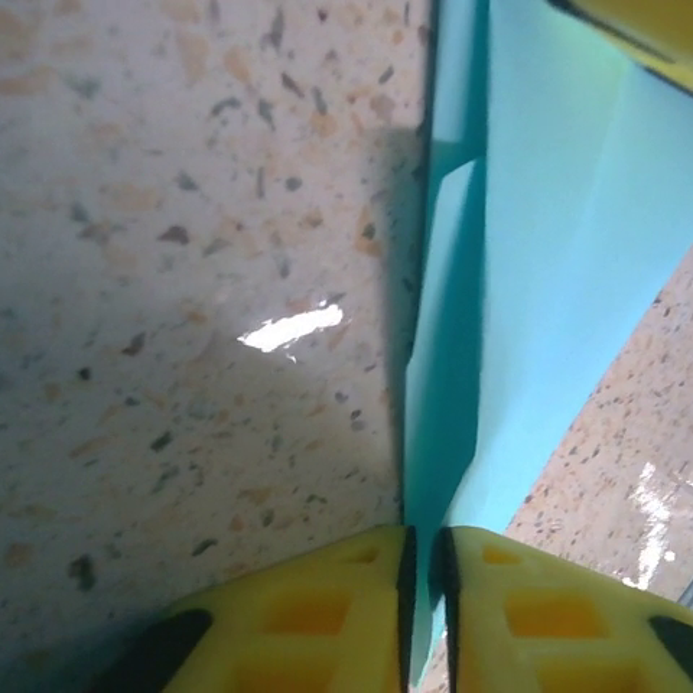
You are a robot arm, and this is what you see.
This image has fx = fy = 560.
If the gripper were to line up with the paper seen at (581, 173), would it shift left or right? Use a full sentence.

Relative to the gripper, the paper seen at (581, 173) is on the right.

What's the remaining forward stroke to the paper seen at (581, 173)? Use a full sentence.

Projected onto the approach axis, the distance from the fingertips to the paper seen at (581, 173) comes to 2.9 cm.

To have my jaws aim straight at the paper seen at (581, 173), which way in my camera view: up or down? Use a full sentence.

In image space, the end effector points at the paper seen at (581, 173) after moving up.

